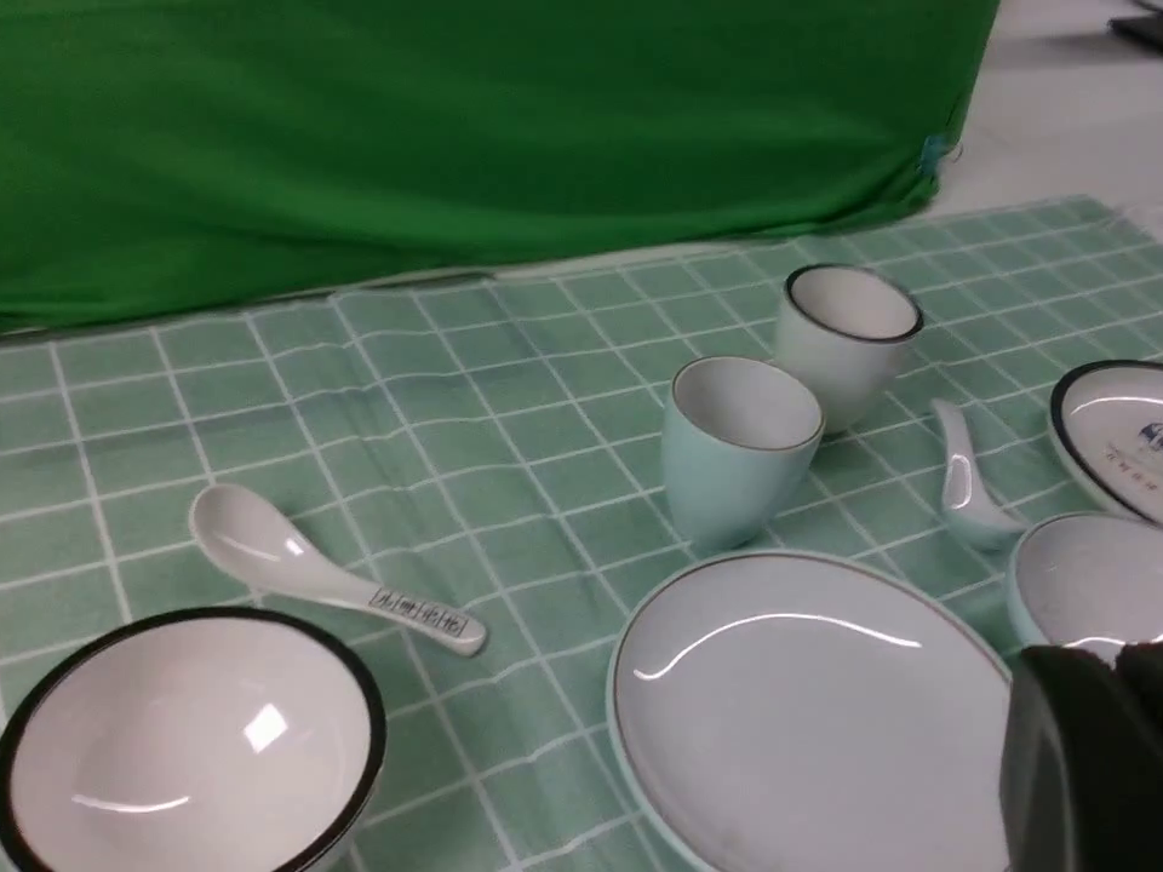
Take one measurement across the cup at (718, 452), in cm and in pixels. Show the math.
Physical size ≈ 6.8 cm
Edges: (661, 448), (810, 460)
Size in pixels = √((810 - 661)² + (460 - 448)²) = 149 px
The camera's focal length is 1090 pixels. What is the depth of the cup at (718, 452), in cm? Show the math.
Depth = focal length × physical size / size in pixels = 1090 × 6.8 / 149 = 49.7 cm
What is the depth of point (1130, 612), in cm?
53.5
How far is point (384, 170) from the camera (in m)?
0.620
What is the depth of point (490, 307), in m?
0.653
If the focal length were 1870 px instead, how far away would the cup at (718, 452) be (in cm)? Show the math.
Depth = focal length × physical size / size in pixels = 1870 × 6.8 / 149 = 85.3 cm
